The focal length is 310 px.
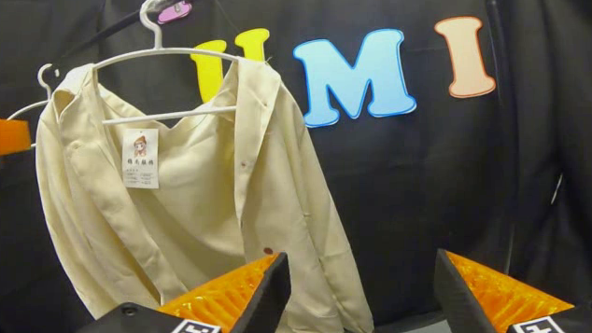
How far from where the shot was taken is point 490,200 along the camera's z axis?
86.4 cm

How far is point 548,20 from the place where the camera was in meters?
0.57

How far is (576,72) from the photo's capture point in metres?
0.52

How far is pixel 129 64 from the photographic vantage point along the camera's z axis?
1001 millimetres

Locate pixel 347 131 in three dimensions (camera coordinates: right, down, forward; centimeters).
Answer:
(15.5, -11.8, 88.4)

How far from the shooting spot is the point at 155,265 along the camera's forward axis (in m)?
0.35

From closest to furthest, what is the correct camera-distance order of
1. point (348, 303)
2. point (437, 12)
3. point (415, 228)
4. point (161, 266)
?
point (161, 266) < point (348, 303) < point (437, 12) < point (415, 228)

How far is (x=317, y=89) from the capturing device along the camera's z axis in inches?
34.17

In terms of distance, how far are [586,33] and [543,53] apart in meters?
0.19

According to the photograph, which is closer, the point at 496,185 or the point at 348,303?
the point at 348,303

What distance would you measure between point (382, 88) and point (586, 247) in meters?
0.87

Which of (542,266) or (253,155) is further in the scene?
(542,266)

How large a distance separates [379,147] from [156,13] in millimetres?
736

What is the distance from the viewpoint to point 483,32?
0.70m

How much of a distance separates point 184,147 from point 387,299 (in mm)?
1078

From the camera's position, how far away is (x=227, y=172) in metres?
0.41

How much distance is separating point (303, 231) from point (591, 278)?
889 millimetres

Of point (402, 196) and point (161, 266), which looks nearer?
point (161, 266)

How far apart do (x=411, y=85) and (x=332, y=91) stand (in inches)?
9.40

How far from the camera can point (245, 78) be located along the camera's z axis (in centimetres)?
37.8

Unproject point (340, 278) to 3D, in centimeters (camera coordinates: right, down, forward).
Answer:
(6.4, 21.4, 46.6)

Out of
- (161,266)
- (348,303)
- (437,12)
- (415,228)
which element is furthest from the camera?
(415,228)

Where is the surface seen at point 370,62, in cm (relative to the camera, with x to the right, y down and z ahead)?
(21.2, -34.7, 81.3)
